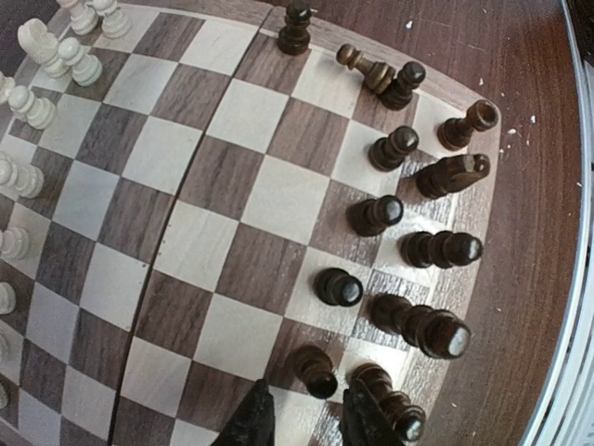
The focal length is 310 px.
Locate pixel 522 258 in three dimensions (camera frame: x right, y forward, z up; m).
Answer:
(0.142, 0.170, -0.018)

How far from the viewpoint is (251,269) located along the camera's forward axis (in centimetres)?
12.4

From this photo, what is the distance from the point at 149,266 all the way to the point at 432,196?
0.126m

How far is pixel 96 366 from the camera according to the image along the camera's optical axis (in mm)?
110

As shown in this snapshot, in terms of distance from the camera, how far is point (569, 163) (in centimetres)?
18.6

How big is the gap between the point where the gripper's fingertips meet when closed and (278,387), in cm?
3.3

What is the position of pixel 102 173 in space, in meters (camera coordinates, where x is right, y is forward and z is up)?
(-0.091, 0.119, 0.026)

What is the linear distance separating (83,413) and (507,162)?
284 millimetres

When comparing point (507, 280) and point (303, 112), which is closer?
point (303, 112)

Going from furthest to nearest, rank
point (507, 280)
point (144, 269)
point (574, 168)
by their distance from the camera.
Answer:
point (574, 168), point (507, 280), point (144, 269)

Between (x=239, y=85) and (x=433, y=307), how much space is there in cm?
13.5

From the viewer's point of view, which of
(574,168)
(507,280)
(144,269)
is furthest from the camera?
(574,168)

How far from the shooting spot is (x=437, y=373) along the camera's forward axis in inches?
5.14

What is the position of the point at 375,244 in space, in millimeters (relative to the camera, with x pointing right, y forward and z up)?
(30, 132, -6)

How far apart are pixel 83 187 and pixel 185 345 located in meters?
0.084

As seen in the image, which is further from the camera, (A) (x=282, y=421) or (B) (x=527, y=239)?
(B) (x=527, y=239)

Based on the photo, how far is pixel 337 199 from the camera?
131mm

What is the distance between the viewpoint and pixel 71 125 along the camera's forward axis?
0.119 metres

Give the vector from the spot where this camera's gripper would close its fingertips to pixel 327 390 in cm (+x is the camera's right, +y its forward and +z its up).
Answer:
(0.6, 0.4, -0.1)

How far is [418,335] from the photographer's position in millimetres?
89

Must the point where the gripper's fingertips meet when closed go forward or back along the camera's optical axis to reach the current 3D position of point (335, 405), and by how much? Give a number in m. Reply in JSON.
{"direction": "forward", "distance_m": 0.030}

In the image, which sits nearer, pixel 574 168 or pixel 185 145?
pixel 185 145

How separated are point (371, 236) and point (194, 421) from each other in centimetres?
11.2

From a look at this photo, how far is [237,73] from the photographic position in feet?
0.429

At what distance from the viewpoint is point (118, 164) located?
120 millimetres

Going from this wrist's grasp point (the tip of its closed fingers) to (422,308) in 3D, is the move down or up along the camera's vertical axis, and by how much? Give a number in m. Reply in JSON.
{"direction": "up", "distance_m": 0.027}

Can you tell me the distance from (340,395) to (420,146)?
0.120 m
